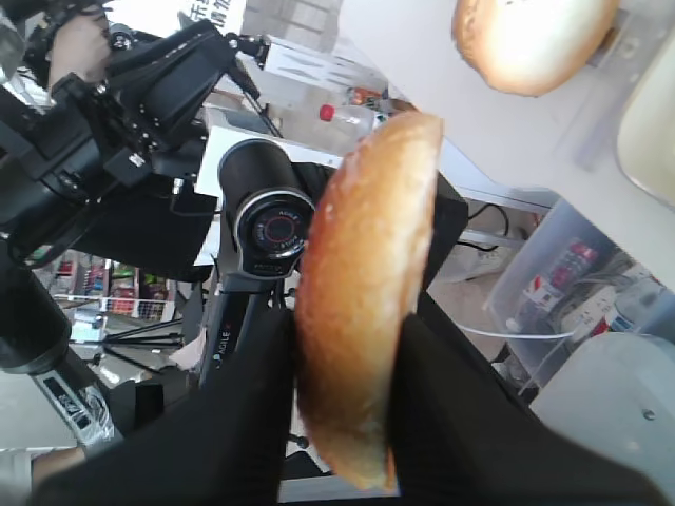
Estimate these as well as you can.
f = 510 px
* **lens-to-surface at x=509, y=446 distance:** 0.065 meters
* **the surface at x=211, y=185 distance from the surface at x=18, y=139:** 0.648 meters
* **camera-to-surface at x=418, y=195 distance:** 0.097 meters
